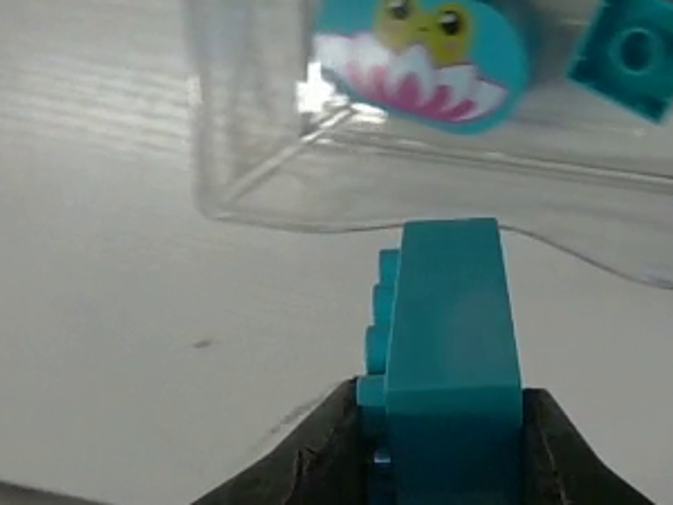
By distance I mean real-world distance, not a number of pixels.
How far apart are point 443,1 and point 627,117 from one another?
0.233 feet

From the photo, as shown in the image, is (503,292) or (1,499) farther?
(1,499)

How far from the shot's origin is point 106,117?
0.342 m

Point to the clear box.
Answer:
(252, 142)

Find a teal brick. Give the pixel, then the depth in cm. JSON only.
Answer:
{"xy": [461, 328], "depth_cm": 13.6}

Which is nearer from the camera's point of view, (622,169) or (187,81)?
(622,169)

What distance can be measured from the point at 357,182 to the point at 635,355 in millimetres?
116

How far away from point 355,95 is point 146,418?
0.616 feet

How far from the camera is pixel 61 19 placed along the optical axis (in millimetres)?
334

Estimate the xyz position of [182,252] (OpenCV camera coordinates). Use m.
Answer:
(-0.057, 0.000, 0.352)

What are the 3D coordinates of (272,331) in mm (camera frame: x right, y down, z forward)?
(-24, 31, 350)

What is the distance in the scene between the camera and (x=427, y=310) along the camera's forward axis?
14.2 centimetres

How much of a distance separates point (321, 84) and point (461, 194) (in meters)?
0.060

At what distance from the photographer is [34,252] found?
377 mm

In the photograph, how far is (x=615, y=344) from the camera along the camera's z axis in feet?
0.985

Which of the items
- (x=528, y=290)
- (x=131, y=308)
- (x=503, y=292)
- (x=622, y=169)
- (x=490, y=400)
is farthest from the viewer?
(x=131, y=308)

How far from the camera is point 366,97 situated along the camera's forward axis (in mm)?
267

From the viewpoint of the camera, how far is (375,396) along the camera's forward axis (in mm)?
128

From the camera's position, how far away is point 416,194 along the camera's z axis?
12.13 inches
